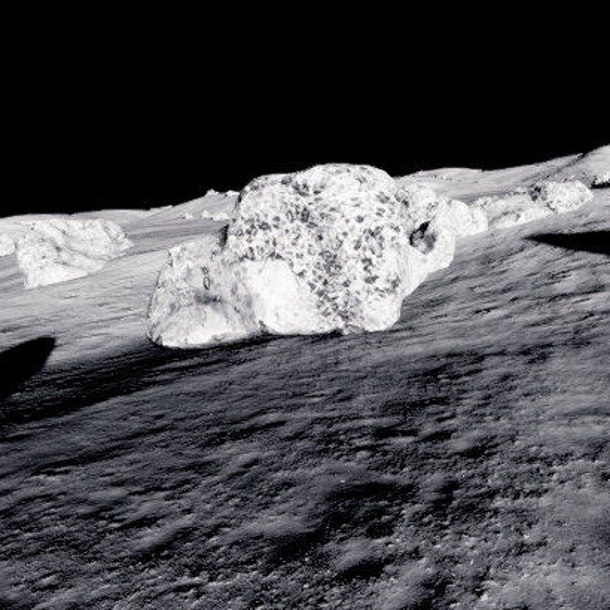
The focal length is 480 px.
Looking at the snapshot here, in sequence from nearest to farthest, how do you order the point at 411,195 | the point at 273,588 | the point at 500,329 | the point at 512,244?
the point at 273,588
the point at 500,329
the point at 512,244
the point at 411,195

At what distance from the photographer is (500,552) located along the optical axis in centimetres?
644

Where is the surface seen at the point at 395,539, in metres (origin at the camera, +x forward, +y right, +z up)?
(7.08, 1.33, -3.36)

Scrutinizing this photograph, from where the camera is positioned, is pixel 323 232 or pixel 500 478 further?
pixel 323 232

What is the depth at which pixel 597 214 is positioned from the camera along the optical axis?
109 ft

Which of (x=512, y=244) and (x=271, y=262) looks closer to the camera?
(x=271, y=262)

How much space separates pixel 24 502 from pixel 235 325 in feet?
37.6

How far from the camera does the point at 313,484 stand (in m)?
9.00

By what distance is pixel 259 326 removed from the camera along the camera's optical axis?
64.9ft

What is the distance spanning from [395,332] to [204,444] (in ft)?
33.5

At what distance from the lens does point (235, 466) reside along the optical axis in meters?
10.2

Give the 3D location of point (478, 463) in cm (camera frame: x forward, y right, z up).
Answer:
(876, 321, -288)

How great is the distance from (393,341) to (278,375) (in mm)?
4753

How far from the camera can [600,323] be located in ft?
52.5

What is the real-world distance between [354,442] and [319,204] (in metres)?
11.0

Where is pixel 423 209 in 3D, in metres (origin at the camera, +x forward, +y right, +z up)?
(37.44, 9.67, 7.84)

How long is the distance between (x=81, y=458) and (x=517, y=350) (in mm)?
12511

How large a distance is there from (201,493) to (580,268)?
22296 millimetres

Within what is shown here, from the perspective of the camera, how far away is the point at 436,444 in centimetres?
976

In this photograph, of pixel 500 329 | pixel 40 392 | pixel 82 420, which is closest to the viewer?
pixel 82 420

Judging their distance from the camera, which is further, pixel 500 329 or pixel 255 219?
pixel 255 219

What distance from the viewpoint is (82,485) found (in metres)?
10.5

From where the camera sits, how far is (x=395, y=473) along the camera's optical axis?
8884mm
